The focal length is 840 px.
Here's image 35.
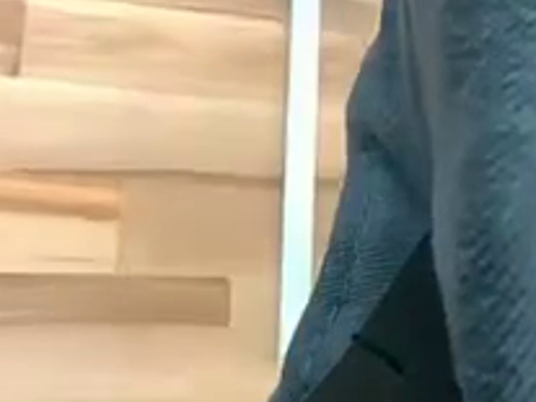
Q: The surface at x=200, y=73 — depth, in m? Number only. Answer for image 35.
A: 0.449
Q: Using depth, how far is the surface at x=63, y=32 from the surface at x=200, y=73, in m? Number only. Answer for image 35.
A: 0.070
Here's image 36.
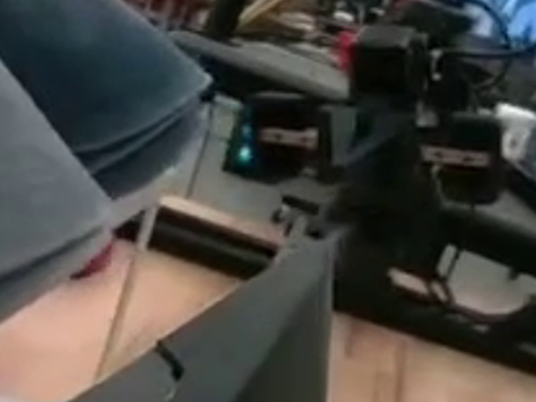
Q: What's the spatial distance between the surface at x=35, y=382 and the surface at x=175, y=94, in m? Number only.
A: 0.231
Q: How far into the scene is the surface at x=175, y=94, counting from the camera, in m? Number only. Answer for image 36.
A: 0.407
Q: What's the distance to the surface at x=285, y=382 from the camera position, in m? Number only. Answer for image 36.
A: 0.084
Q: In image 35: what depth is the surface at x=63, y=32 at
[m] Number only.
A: 0.432
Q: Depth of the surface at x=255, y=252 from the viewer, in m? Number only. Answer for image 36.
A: 0.777
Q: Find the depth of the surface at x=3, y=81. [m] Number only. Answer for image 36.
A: 0.228
